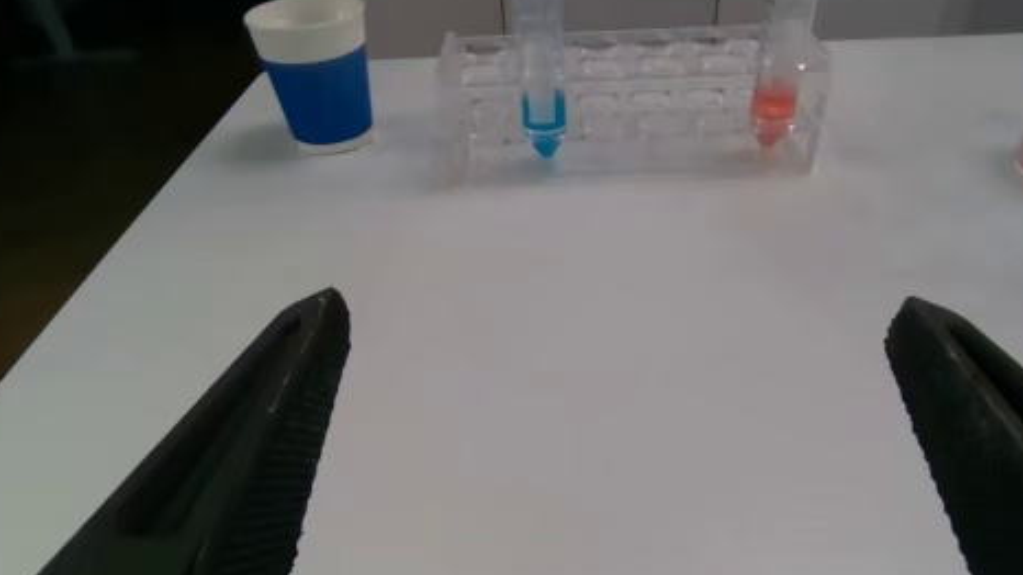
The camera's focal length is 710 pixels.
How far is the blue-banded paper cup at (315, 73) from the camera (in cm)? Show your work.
Real size ≈ 6.3 cm
Endpoints: (271, 77), (367, 70)
Apparent size = √((367 − 271)² + (77 − 70)²) = 96 px
Depth = focal length × real size ÷ apparent size = 710 × 6.3 ÷ 96 = 46.6 cm
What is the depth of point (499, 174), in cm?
47.0
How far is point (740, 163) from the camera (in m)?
0.467
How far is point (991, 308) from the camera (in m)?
0.352
